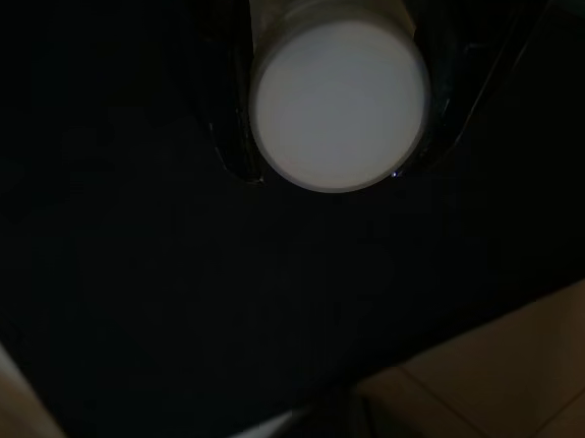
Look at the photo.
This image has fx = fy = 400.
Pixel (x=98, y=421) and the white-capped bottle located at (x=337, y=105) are 93 cm apart.
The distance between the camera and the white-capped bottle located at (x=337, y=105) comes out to 7 cm.
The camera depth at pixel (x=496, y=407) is 82 cm.
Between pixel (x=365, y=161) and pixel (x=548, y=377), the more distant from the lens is pixel (x=548, y=377).
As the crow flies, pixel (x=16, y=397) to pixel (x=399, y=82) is 100 cm.
